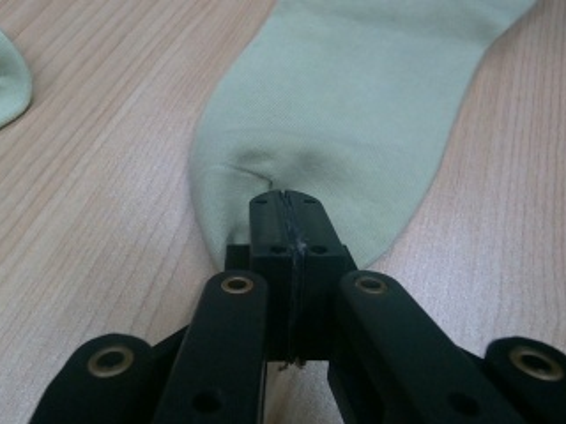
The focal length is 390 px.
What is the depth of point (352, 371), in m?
0.067
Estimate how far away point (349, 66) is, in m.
0.139
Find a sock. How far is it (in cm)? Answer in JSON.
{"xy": [333, 106], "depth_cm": 12.6}
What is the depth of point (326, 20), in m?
0.158
